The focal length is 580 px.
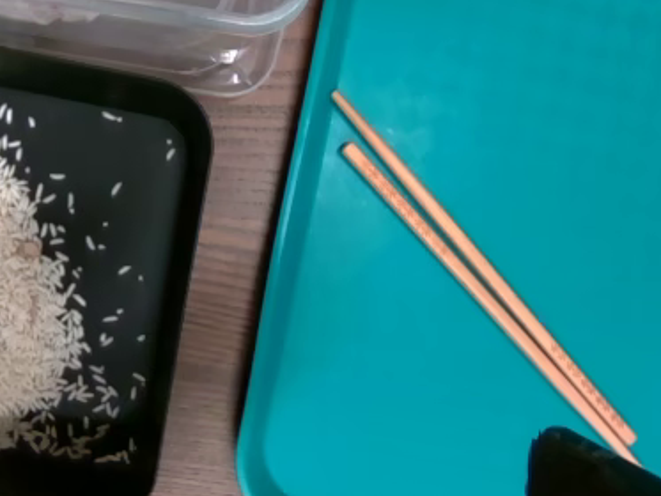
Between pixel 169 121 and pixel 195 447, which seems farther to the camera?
pixel 195 447

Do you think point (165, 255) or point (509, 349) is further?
point (509, 349)

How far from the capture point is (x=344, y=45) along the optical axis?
0.277m

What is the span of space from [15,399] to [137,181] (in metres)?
0.117

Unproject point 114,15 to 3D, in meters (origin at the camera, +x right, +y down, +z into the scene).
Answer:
(-0.063, -0.068, 0.161)

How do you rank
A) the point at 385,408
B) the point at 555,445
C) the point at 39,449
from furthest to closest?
the point at 385,408 → the point at 39,449 → the point at 555,445

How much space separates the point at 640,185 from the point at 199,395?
0.830 feet

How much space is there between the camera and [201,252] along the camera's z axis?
0.891ft

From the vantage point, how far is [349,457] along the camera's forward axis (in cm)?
29.8

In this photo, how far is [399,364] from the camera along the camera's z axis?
29.9 centimetres

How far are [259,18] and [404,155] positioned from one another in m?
0.136

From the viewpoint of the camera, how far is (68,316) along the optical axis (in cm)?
25.5

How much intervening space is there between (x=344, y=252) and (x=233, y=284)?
0.187 ft

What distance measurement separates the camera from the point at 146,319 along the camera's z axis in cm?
26.5

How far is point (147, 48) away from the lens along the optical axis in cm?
22.8

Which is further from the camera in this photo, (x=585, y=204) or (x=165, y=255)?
(x=585, y=204)

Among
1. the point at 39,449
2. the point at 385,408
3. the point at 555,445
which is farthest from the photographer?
the point at 385,408

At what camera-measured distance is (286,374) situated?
0.936ft

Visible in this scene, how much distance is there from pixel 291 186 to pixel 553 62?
150 millimetres

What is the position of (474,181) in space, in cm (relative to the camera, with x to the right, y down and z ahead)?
(7.1, -3.3, 30.0)

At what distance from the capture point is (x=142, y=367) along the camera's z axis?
0.876 feet

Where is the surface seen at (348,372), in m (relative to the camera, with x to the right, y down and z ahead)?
(0.008, 0.063, 0.293)

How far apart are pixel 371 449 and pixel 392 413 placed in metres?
0.021
